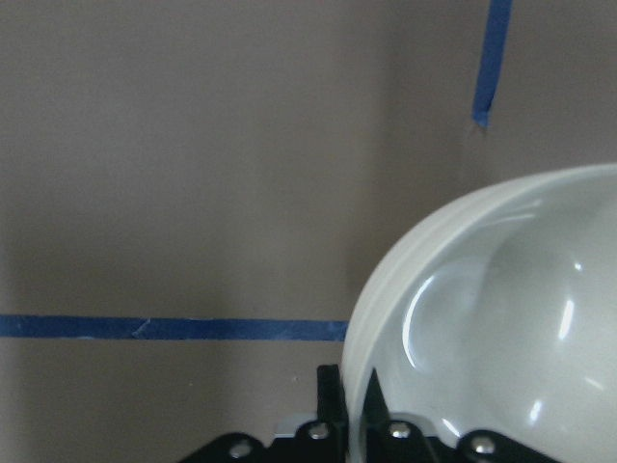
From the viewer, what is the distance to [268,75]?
0.18 meters

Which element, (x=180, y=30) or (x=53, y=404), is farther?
(x=53, y=404)

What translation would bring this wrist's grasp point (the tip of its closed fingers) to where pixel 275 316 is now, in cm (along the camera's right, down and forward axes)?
(-2.8, -2.0, 4.0)

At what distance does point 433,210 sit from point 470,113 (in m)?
0.04

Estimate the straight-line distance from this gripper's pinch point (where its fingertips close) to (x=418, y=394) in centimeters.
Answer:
6.2

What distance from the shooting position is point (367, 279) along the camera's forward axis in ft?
0.67

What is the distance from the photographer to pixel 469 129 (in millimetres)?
195

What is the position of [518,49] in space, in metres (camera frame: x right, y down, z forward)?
(0.088, -0.078, 0.190)

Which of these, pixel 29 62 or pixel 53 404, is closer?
pixel 29 62

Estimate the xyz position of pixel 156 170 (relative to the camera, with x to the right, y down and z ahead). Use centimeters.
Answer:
(-6.2, -2.5, 17.8)

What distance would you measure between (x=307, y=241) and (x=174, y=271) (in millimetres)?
58

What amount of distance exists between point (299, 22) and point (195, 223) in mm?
90

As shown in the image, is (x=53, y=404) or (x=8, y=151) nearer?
(x=8, y=151)

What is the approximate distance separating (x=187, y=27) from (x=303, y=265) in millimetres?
105

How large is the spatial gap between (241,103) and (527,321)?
0.528 ft

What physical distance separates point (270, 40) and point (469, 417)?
0.19 m

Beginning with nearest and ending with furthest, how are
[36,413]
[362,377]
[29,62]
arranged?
[362,377], [29,62], [36,413]

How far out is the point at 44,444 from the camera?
0.20 metres

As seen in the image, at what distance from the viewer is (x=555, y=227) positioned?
189 mm

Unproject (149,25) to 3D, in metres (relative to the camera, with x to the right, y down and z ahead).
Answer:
(-0.060, -0.077, 0.166)

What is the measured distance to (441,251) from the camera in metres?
0.14

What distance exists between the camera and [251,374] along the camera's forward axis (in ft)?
0.67

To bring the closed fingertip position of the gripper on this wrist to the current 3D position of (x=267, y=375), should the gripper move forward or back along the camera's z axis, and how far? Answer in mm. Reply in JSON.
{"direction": "forward", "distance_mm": 46}

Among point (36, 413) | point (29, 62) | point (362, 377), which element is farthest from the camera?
point (36, 413)

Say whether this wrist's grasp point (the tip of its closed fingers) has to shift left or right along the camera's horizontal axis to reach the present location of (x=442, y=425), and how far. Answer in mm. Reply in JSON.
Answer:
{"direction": "right", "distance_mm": 49}

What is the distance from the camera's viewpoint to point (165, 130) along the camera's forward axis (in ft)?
0.57

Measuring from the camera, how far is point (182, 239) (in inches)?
7.33
